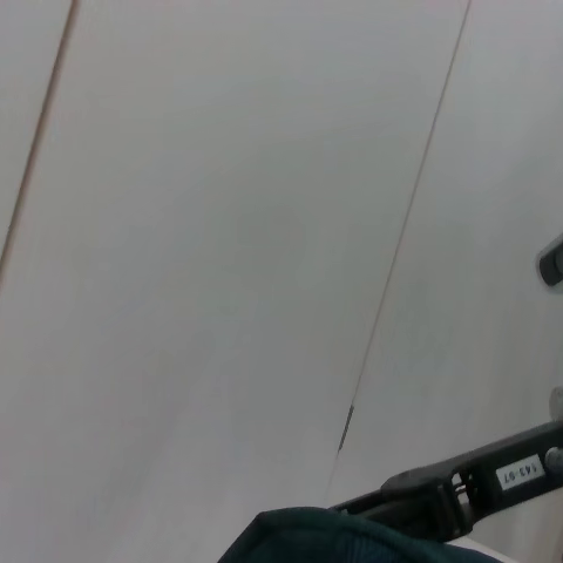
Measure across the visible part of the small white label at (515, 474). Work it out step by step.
Actual size: about 2.8 cm
Opposite edges: (498, 481), (541, 464)
Size in the image = sqrt((541 - 498)^2 + (481 - 464)^2) = 46 px
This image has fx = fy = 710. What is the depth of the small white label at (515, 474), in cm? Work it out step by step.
Distance from the camera = focal length * actual size / size in the image = 710 * 2.8 / 46 = 43.2 cm
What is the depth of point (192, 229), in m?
0.429
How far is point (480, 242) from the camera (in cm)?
78.7
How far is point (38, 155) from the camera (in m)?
0.337
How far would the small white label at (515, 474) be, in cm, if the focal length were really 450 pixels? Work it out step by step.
Distance from the camera = focal length * actual size / size in the image = 450 * 2.8 / 46 = 27.4 cm
